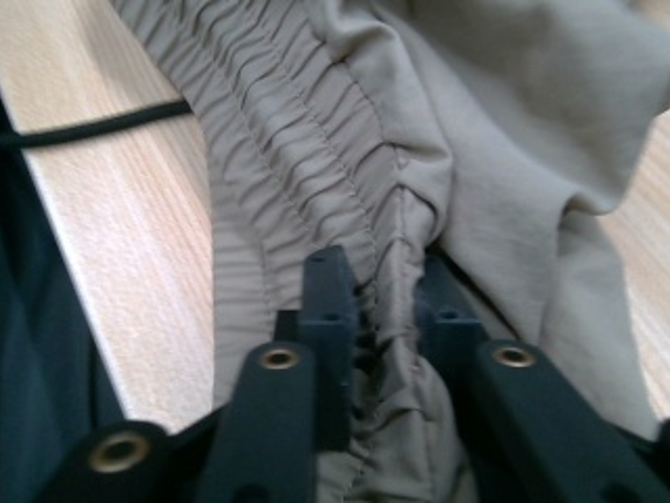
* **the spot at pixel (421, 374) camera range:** 79 mm
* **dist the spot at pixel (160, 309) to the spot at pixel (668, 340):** 156 mm
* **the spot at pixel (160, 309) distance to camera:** 129 mm
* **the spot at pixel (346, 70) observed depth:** 146 mm
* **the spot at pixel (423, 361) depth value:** 80 mm
